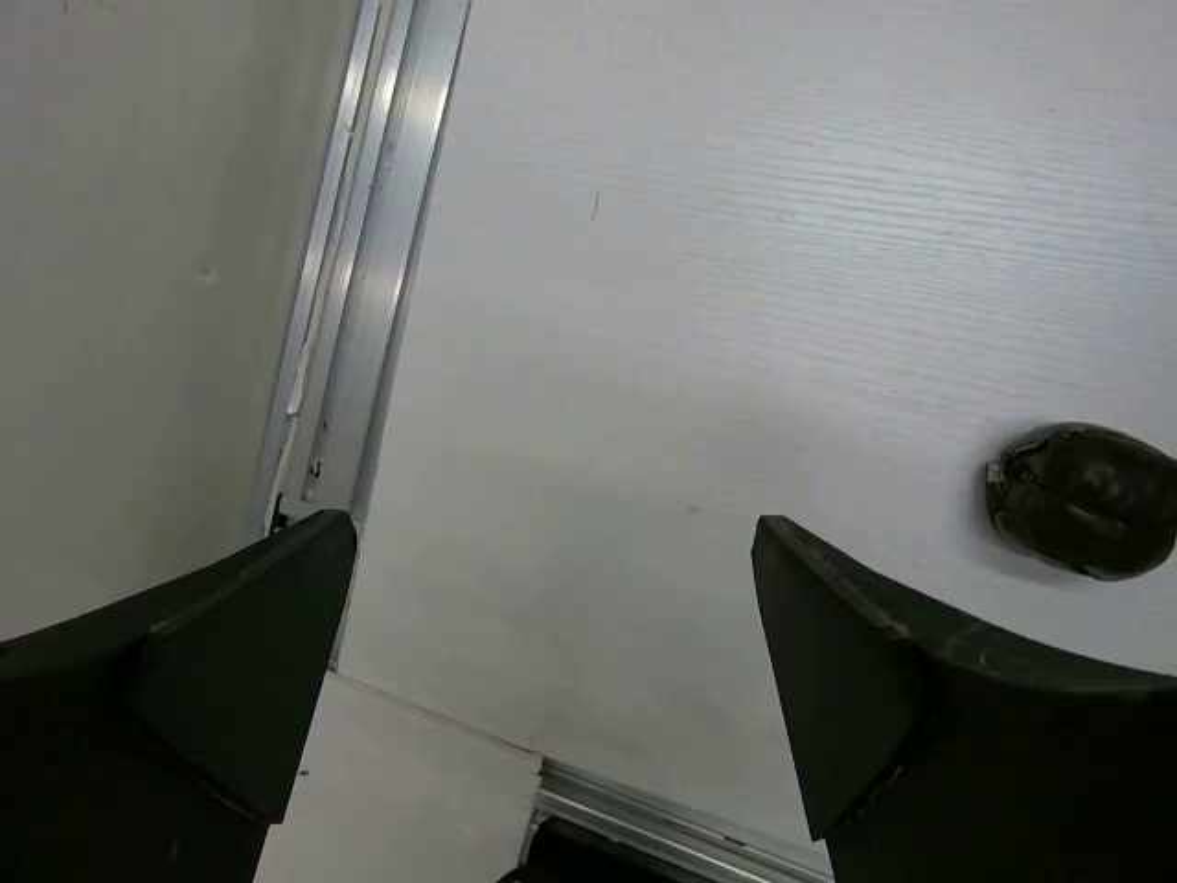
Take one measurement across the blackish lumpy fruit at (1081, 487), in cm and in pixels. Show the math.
Real size ~ 5.3 cm
Edges: (1081, 425), (1081, 573)
Apparent size = 573 - 425 = 148 px
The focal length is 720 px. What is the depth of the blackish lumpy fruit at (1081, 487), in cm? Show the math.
Distance from the camera = focal length * real size / apparent size = 720 * 5.3 / 148 = 25.8 cm
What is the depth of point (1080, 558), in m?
0.255
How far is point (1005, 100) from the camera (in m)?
0.278
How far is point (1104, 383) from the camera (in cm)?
27.5
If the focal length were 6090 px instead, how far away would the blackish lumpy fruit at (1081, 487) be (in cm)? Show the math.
Distance from the camera = focal length * real size / apparent size = 6090 * 5.3 / 148 = 218.1 cm
